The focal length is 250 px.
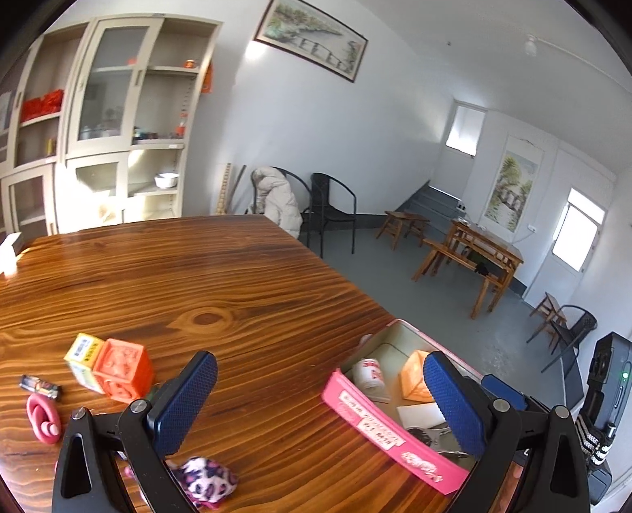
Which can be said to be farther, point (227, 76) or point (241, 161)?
point (241, 161)

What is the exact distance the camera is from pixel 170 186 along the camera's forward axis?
1436 mm

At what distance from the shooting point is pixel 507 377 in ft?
4.613

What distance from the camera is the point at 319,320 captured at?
42.2 cm

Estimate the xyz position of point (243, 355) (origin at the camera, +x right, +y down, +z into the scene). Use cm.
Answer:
(-10.0, 13.3, 31.1)

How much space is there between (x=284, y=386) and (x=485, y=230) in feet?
11.531

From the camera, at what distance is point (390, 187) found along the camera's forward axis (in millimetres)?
3611

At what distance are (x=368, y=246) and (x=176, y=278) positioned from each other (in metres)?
2.799

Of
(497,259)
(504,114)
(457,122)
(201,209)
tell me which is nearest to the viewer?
(201,209)

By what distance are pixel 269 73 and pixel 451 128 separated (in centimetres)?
390.0

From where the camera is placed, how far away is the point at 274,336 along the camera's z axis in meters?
0.361

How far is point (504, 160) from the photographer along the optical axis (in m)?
3.217

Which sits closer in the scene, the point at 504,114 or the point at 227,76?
the point at 227,76

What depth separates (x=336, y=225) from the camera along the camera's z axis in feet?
10.360

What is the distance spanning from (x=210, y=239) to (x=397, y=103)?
329.1 cm

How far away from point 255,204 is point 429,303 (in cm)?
178.6

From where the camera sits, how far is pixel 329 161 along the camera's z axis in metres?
2.620

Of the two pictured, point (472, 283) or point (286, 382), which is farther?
point (472, 283)

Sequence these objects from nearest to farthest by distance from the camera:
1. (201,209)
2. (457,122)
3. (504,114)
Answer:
(201,209) → (504,114) → (457,122)

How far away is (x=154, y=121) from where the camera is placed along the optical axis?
1283 millimetres

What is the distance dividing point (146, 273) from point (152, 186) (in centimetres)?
139.2

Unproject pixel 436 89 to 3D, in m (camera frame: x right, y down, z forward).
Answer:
(1.974, -2.865, 3.148)

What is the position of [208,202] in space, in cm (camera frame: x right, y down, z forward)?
(-90.5, -47.0, 194.8)
